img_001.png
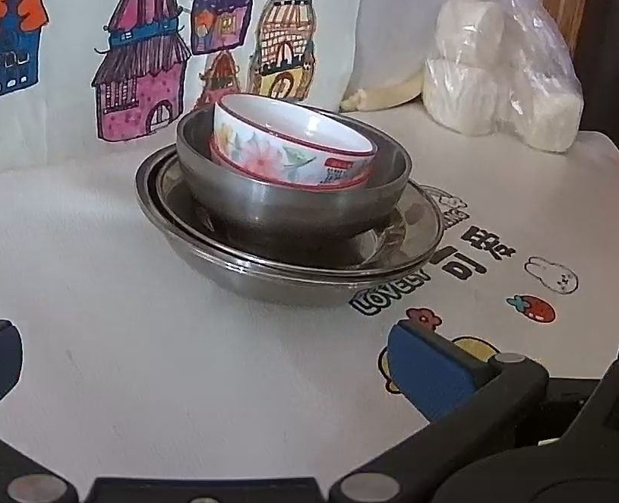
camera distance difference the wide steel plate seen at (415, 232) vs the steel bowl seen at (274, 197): 2in.
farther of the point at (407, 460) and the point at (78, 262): The point at (78, 262).
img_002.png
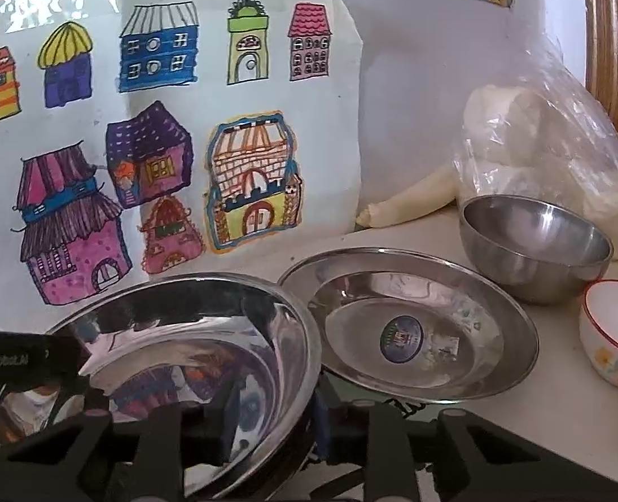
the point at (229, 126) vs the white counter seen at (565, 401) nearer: The white counter seen at (565, 401).
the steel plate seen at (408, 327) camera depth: 10in.
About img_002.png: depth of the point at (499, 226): 13in.
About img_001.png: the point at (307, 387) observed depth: 9in.
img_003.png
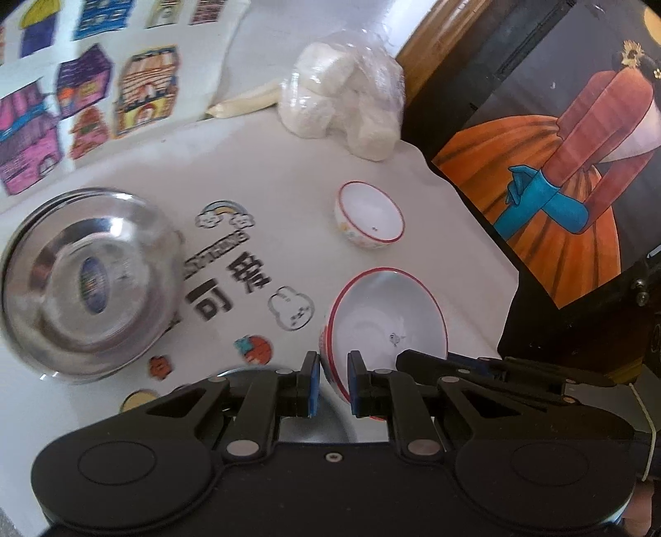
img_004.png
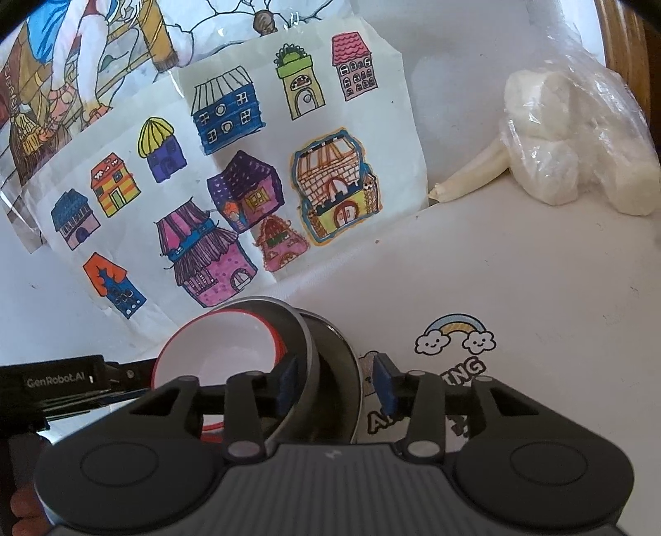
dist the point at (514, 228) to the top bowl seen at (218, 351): 11in.
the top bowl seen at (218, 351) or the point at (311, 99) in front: The top bowl seen at (218, 351).
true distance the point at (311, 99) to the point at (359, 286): 7in.
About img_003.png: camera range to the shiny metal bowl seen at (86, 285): 7in.
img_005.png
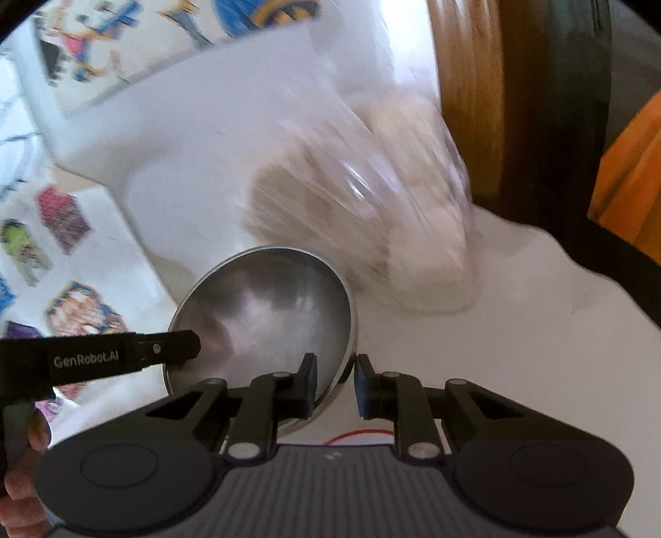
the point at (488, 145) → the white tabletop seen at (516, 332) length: 8in.
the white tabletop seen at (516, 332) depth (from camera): 8in.
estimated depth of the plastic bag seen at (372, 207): 7in.
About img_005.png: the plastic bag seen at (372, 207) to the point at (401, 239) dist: 1in.
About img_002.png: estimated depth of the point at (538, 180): 12in.
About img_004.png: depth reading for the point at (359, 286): 10in.
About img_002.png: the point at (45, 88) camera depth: 8in.
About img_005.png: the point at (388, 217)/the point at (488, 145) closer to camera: The point at (388, 217).
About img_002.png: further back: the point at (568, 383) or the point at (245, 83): The point at (245, 83).
